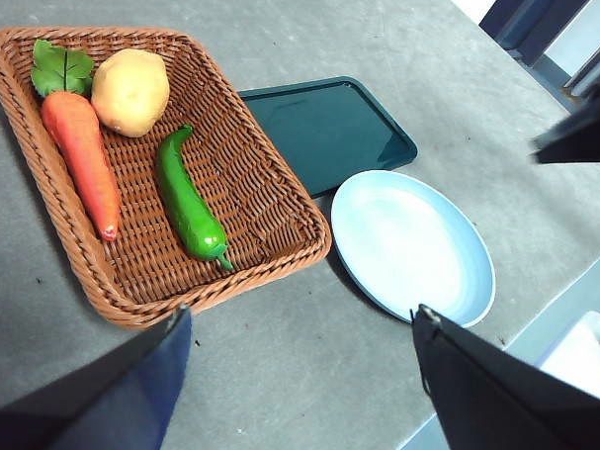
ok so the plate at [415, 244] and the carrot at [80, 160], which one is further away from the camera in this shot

plate

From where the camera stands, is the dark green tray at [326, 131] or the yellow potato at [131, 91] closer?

yellow potato

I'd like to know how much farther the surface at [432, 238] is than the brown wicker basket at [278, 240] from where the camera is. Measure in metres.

0.122

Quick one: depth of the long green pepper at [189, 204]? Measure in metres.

0.367

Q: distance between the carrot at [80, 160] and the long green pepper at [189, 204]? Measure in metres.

0.088

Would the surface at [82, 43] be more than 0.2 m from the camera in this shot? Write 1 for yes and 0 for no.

1

